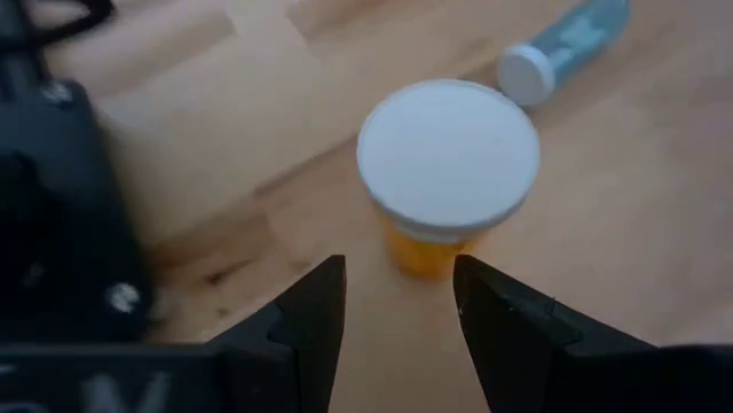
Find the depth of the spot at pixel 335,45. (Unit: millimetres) 201 millimeters
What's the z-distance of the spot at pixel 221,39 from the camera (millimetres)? 208 millimeters
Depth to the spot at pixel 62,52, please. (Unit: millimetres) 213 millimeters
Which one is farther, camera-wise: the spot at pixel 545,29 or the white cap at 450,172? the spot at pixel 545,29
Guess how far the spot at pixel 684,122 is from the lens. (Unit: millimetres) 172 millimeters
